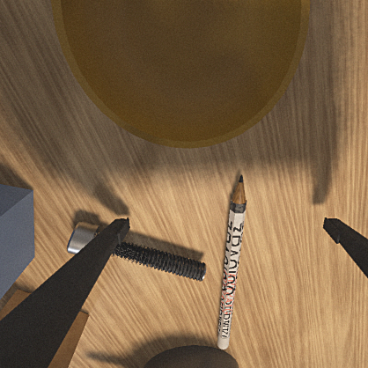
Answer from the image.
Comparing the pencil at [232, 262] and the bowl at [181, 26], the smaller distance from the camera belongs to the bowl.
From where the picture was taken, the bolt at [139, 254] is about 0.145 metres away.
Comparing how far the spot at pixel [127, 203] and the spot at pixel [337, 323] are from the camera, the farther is the spot at pixel [337, 323].
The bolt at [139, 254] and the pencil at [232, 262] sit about 0.057 metres from each other.
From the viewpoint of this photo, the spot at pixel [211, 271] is 0.168 metres away.
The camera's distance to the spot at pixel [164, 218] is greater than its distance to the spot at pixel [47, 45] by 0.039 metres.
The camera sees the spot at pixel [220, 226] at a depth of 0.151 metres.
